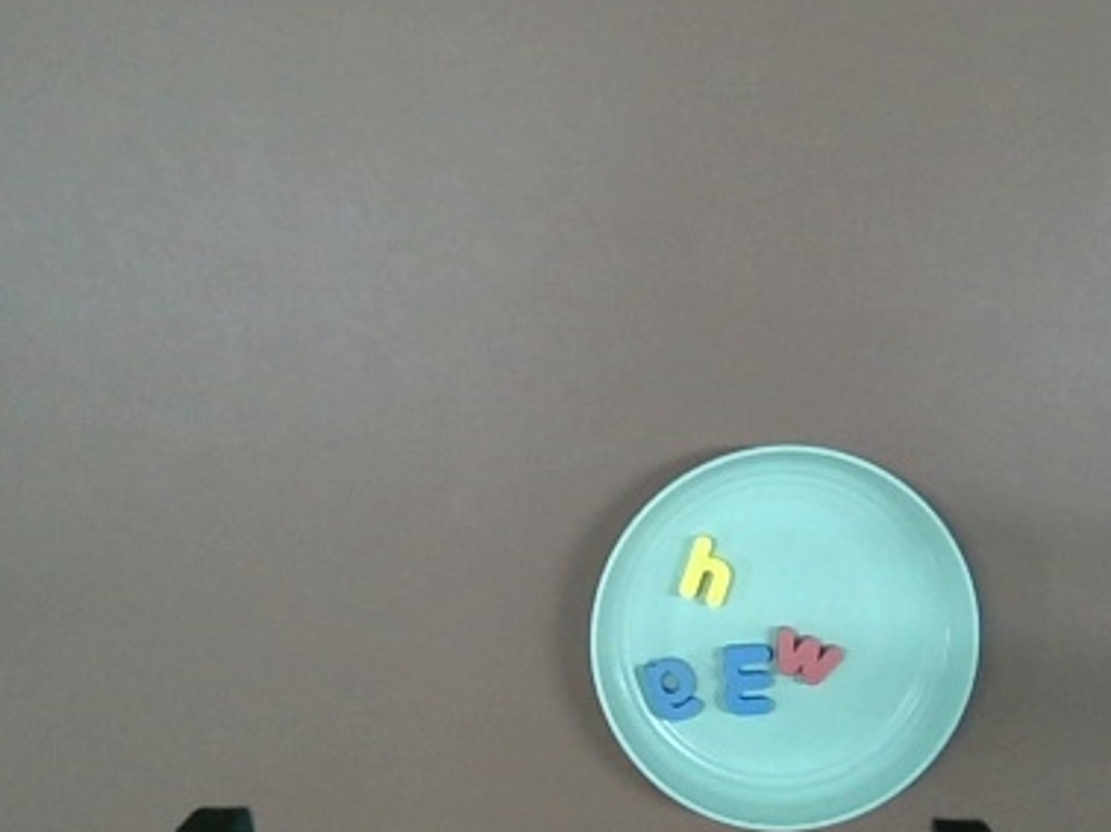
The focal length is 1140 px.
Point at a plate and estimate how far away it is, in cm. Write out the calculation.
Position in the image: (768, 733)
Opposite edges: (592, 639), (977, 639)
Apparent span = 977 - 592 = 385 px
True span ≈ 19.8 cm
Distance from the camera = focal length · true span / apparent span = 1140 · 19.8 / 385 = 58.6 cm
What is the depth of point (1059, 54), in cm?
59.8
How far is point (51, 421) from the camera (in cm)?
58.4
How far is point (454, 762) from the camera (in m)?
0.603
